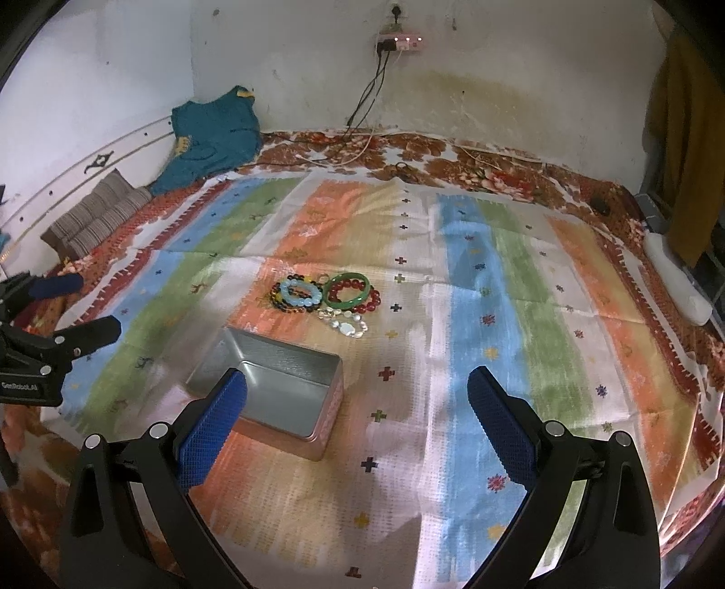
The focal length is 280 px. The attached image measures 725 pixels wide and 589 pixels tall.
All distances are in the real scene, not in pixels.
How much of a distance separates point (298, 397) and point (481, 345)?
24.6 cm

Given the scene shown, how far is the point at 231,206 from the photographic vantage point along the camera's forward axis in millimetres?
629

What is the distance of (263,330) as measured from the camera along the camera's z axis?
36.8cm

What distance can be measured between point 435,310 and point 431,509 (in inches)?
10.54

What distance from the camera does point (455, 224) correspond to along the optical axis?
22.77 inches

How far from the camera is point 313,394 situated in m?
0.297

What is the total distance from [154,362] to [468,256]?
21.59 inches

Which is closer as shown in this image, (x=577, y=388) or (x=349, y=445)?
(x=349, y=445)

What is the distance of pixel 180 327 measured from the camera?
34.9 centimetres

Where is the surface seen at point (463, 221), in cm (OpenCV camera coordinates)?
(23.0, -17.0, 59.0)

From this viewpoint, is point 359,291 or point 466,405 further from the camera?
point 359,291

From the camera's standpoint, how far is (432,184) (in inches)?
29.58

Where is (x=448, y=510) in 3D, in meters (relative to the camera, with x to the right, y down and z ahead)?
(0.084, 0.208, 0.202)

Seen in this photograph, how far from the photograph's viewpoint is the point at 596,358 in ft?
1.073

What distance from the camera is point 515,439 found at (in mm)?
69

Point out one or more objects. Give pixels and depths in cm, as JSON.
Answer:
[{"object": "open tin", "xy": [290, 385], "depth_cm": 30.4}]

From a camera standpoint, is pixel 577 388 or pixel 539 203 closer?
pixel 577 388

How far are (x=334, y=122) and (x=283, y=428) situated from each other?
43.24 inches
